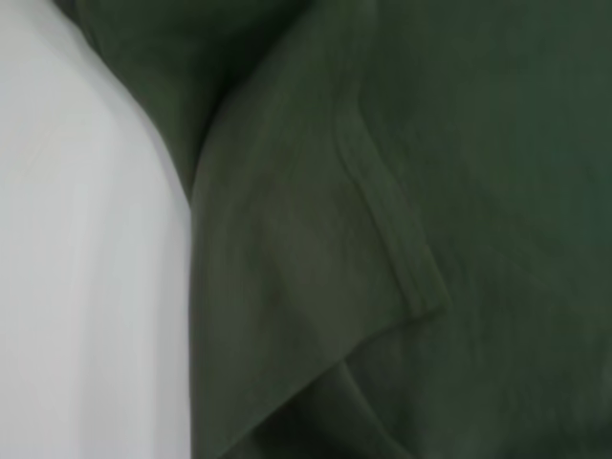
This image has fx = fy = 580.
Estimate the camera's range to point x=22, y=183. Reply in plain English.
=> The range from the camera to point x=22, y=183 is 189 millimeters.
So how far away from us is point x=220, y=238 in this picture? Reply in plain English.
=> In camera coordinates, point x=220, y=238 has a depth of 205 millimeters.
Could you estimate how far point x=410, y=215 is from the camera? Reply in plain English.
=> Looking through the camera, point x=410, y=215 is about 243 millimeters away.
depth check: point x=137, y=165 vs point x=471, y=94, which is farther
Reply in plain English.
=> Of point x=137, y=165 and point x=471, y=94, the one sitting further away is point x=471, y=94.
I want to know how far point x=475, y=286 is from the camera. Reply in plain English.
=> Point x=475, y=286 sits 249 millimeters from the camera.
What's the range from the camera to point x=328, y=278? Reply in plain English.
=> The camera is separated from point x=328, y=278 by 220 millimeters.
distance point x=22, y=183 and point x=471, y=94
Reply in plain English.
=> Taking depth into account, point x=22, y=183 and point x=471, y=94 are 197 millimeters apart.
